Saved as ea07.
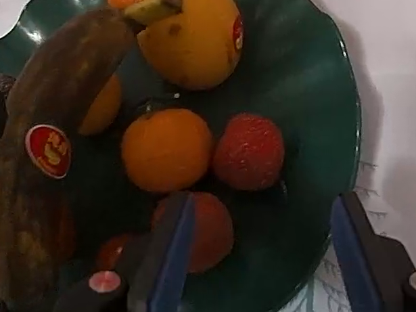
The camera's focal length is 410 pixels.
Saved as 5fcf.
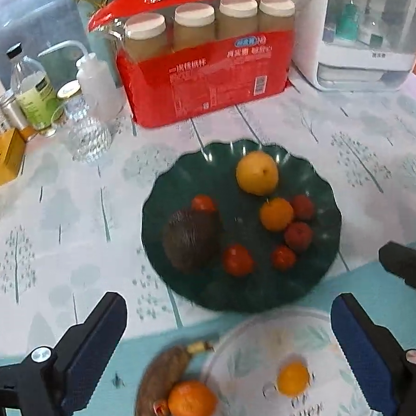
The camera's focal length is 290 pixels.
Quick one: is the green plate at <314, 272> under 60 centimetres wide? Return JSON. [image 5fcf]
{"estimate": true}
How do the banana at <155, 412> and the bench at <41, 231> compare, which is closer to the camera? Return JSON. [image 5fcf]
{"estimate": "banana"}
